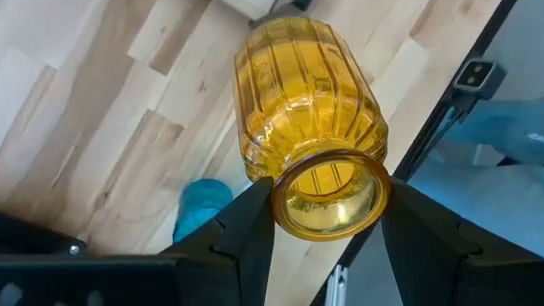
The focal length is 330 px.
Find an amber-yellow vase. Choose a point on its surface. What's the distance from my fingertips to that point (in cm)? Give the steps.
Where the fingertips would meet: at (332, 193), depth ≈ 11.0 cm
Amber-yellow vase: at (310, 104), depth ≈ 10.5 cm
Ahead = object depth − fingertip depth = 10.5 − 11.0 = -0.5 cm
Right of the fingertips ≈ -0.7 cm
Down from the fingertips ≈ -3.0 cm
Distance = √(ahead² + right² + down²) = √((-0.5)² + (-0.7)² + (-3.0)²) = 3.1 cm
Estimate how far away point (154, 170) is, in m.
0.37
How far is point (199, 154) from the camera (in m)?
0.38
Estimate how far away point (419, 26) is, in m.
0.42
